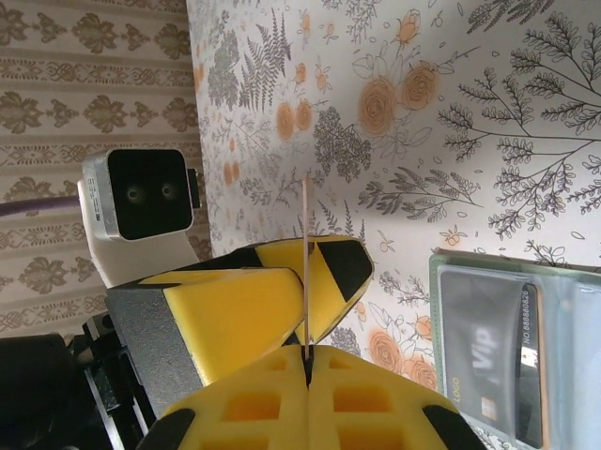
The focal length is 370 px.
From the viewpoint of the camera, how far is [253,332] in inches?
4.20

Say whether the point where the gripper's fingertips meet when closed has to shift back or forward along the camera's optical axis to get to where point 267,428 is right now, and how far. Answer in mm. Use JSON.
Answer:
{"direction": "back", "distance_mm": 35}

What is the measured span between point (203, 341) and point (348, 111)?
239 mm

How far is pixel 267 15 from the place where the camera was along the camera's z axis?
0.40 metres

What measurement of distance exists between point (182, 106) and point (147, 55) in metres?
0.11

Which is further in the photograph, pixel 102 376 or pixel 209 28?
pixel 209 28

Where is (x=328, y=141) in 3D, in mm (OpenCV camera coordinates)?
(22, -75, 328)

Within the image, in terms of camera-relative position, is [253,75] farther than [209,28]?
No

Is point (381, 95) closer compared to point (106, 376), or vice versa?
point (106, 376)

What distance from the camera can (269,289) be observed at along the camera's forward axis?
110 mm

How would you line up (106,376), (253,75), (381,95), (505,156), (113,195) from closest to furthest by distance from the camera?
(106,376) < (113,195) < (505,156) < (381,95) < (253,75)

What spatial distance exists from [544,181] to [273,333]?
5.92 inches

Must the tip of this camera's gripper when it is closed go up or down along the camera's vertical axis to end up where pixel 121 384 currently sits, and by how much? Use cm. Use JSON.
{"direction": "down", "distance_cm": 2.5}

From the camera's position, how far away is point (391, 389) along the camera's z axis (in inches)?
2.69

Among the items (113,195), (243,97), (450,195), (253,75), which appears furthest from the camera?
(243,97)

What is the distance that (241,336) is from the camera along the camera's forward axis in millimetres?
106

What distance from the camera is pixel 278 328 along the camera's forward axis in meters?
0.11

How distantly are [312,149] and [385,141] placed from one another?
4.04 inches

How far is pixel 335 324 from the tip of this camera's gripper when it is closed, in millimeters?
84

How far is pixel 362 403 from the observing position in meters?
0.07

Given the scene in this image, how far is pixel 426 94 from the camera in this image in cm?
22.7

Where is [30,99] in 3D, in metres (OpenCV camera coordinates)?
(-0.464, -0.213, 0.617)

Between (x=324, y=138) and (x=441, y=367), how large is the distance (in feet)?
0.69

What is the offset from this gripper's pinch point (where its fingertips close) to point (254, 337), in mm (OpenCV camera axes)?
(-15, -3, 13)

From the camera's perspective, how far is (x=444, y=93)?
216mm

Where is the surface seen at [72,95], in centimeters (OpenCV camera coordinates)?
(-41.1, -23.1, 64.6)

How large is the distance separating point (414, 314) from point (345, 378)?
0.21 m
